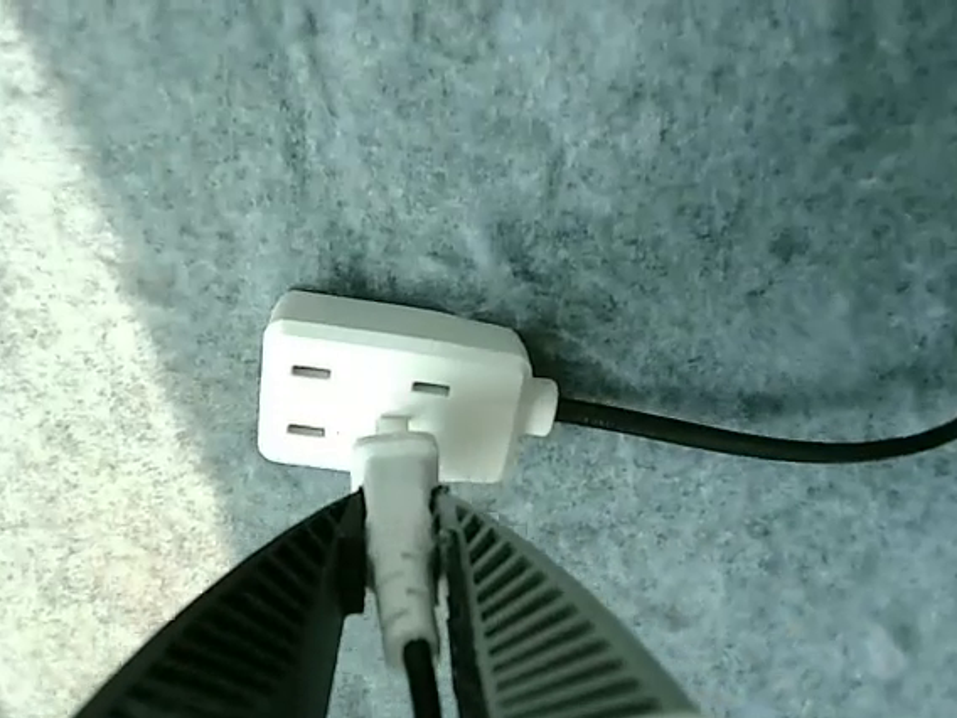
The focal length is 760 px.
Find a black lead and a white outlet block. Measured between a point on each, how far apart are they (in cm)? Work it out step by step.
Black lead: at (721, 442), depth ≈ 15.5 cm
White outlet block: at (384, 381), depth ≈ 13.9 cm
Difference across the image ≈ 6.9 cm
Depth difference = 15.5 − 13.9 = 1.6 cm
Distance = √(difference across the image² + depth difference²) = √(6.9² + 1.6²) = 7.1 cm
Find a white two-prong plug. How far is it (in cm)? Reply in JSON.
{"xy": [396, 464], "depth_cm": 13.0}
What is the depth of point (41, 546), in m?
0.18
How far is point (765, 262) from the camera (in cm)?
14.5
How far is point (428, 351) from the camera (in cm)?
13.7
